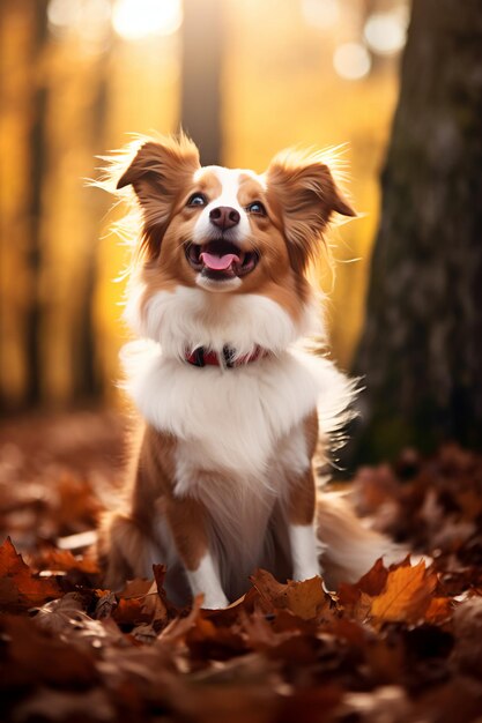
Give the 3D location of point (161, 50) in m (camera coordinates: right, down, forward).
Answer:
(-1.64, -6.39, 16.33)

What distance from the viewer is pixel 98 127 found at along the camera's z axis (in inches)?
755

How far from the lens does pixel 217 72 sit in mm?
7688

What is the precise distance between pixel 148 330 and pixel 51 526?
218 cm

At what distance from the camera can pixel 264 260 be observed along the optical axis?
3566mm

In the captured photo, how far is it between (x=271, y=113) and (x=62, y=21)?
4.60 m

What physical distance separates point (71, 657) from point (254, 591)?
1034mm

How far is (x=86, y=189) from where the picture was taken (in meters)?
18.3

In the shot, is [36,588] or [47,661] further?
[36,588]

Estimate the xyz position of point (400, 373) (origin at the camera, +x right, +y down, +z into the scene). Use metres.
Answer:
(1.06, 0.08, 5.27)

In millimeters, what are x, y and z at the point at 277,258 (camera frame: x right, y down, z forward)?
(169, -472, 3631)

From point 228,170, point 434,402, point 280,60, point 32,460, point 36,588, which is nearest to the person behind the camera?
point 36,588

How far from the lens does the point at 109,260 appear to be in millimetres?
21078

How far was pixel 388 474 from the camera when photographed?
16.1ft

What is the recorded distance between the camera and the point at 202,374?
3480 mm

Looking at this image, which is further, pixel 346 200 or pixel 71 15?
pixel 71 15

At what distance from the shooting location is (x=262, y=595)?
2.86 m

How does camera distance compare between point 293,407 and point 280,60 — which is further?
point 280,60

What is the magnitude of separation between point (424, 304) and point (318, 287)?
1549 millimetres

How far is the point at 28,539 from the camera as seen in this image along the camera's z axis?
16.1 ft

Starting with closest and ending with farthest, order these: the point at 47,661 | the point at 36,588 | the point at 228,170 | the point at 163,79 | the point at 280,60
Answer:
the point at 47,661, the point at 36,588, the point at 228,170, the point at 280,60, the point at 163,79

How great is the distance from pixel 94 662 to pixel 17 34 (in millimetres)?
17033

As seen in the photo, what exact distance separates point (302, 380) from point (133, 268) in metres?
1.03
